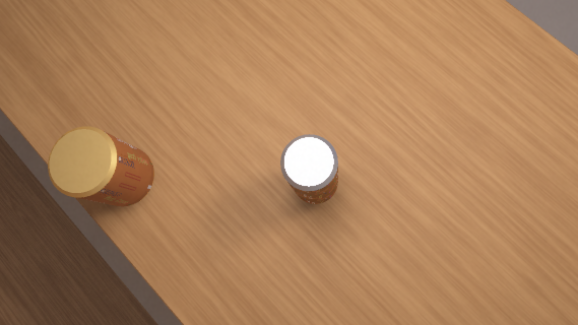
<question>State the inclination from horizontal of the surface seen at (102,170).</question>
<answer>approx. 1°</answer>
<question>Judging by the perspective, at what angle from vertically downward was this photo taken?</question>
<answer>approx. 12°</answer>
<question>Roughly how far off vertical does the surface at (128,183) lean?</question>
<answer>approx. 0°</answer>
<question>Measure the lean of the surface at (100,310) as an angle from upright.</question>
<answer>approx. 0°</answer>
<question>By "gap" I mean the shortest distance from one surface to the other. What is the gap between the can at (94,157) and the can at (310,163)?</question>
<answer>approx. 17.0 centimetres</answer>
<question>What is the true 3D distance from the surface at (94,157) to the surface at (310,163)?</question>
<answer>approx. 22.1 centimetres</answer>
